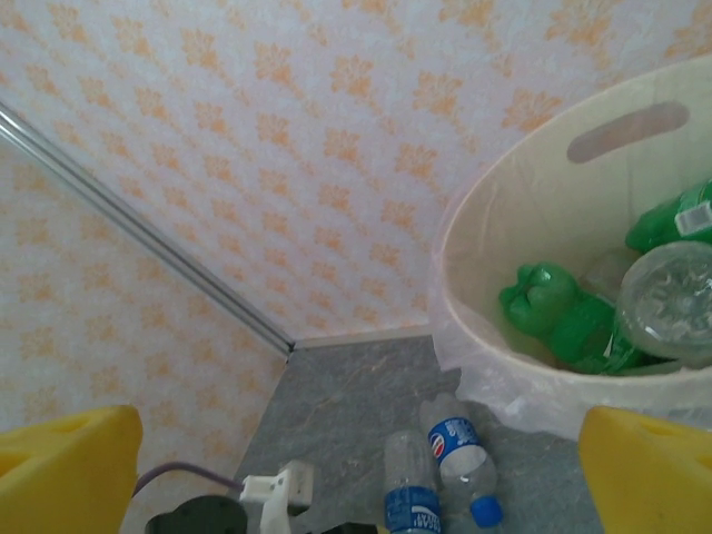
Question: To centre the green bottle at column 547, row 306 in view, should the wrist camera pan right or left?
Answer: right

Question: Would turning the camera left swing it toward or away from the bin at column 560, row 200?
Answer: away from

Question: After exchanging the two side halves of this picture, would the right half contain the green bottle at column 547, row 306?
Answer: no

